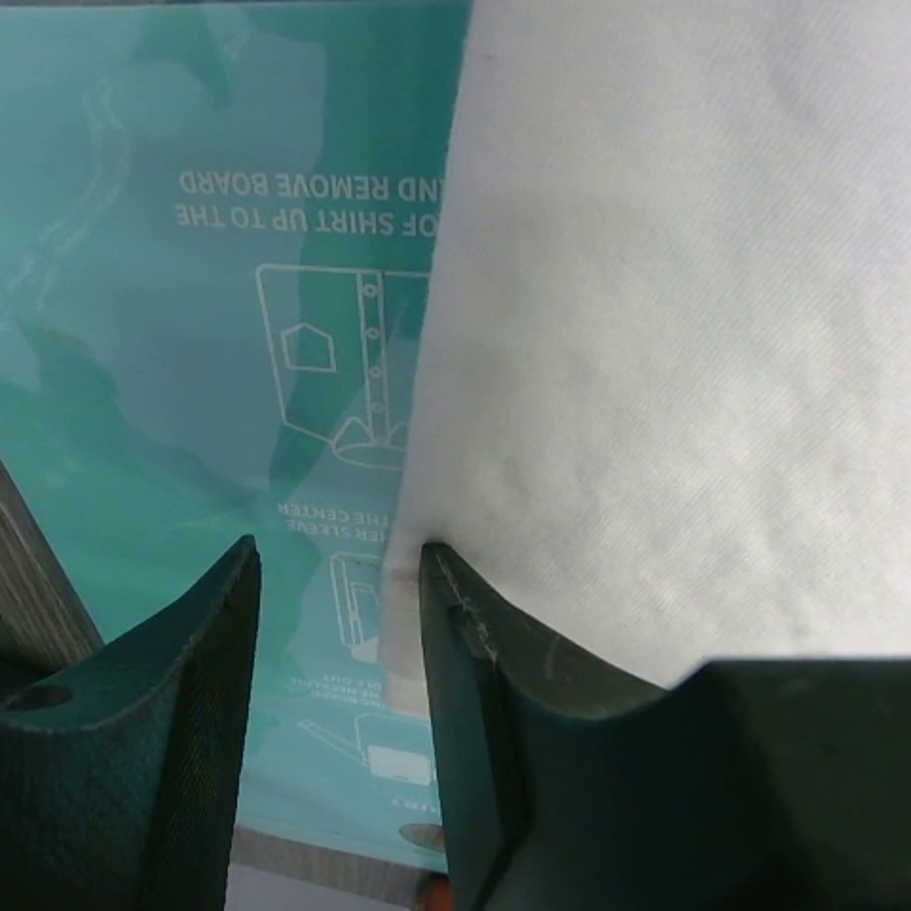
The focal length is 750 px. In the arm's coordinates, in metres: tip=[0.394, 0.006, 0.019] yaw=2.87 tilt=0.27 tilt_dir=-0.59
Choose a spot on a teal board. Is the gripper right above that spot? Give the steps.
Teal board: pixel (95, 285)
Going straight down, the gripper lands at: (352, 531)
Gap right in the image ≈ -0.043 m
Gap up in the image ≈ 0.052 m
Image right, in the arm's axes = (cos(yaw), sin(yaw)) = (cos(2.87), sin(2.87)) = (-0.963, 0.268)
Image up, in the arm's axes = (-sin(yaw), cos(yaw)) = (-0.268, -0.963)
Move = gap right * image right + gap up * image up = -0.043 * (-0.963, 0.268) + 0.052 * (-0.268, -0.963) = (0.027, -0.062) m
New position = tip + move = (0.394, 0.006) + (0.027, -0.062) = (0.421, -0.056) m
Length of the move = sqrt(0.027^2 + (-0.062)^2) = 0.068 m
Lined up (within 0.02 m)? 0.068 >= 0.02, so no
